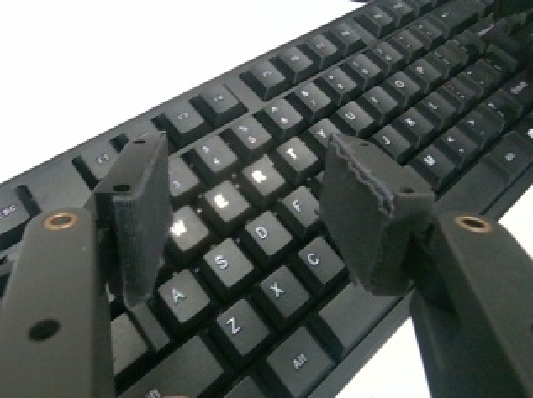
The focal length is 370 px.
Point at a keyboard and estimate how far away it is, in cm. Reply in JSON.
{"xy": [258, 326], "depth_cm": 11.9}
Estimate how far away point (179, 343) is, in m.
0.119
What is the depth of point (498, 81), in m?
0.196
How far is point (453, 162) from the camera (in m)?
0.168
